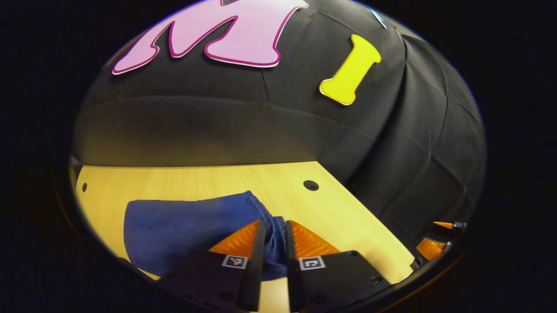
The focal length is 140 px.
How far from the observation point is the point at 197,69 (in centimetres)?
15.9

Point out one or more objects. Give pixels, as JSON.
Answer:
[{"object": "wooden table", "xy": [348, 225]}, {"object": "blue jeans", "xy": [186, 225]}]

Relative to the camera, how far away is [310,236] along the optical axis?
0.287 ft

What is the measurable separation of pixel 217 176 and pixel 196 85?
259 mm

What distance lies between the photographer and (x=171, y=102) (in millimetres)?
181

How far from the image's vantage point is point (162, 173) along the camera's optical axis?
0.921 ft

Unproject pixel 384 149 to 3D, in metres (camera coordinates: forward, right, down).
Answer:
(0.504, 0.487, -0.051)

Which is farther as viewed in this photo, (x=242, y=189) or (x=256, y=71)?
(x=242, y=189)

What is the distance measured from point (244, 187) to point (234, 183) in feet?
0.093

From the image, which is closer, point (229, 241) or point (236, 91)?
point (229, 241)

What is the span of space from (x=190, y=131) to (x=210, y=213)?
193 millimetres

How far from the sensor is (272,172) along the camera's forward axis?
42.5 cm

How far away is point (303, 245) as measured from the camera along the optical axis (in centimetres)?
7.5

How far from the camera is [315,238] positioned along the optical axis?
8.4cm

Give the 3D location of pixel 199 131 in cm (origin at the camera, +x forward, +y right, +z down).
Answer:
(25.5, -16.6, -6.7)

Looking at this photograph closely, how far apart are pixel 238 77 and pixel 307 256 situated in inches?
11.27

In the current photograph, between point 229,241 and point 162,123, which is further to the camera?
point 162,123

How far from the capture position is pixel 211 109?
231 mm
